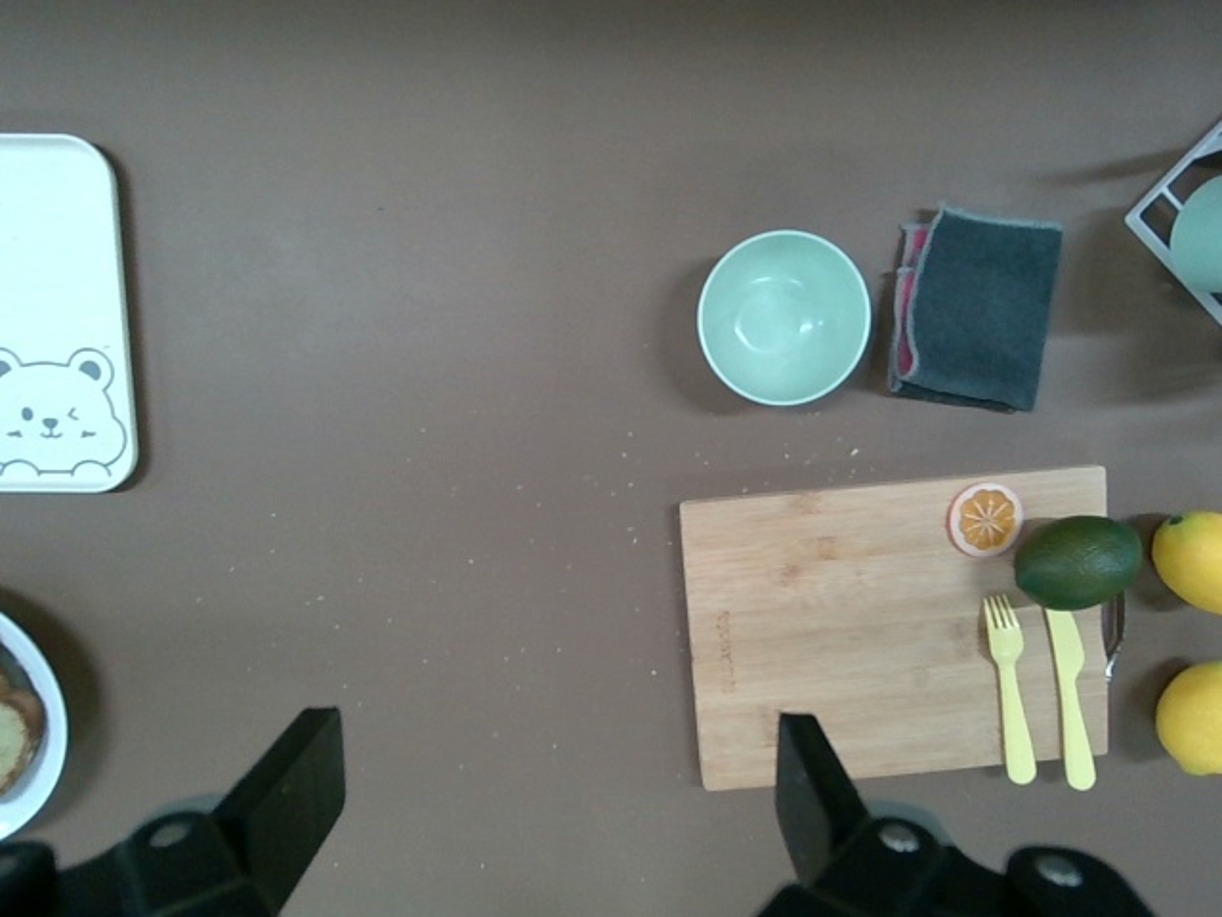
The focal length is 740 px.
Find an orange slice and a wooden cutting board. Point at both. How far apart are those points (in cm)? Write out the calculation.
Orange slice: pixel (986, 514), depth ≈ 56.4 cm
Wooden cutting board: pixel (833, 600), depth ≈ 57.6 cm
Offset in the image plane ≈ 13.3 cm
Depth offset = 57.6 - 56.4 = 1.2 cm
Distance = √(offset in the image plane² + depth offset²) = √(13.3² + 1.2²) = 13.4 cm
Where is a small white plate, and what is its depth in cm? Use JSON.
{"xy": [23, 663], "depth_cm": 57.3}
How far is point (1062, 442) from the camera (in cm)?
57.4
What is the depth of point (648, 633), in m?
0.595
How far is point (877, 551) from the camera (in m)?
0.572
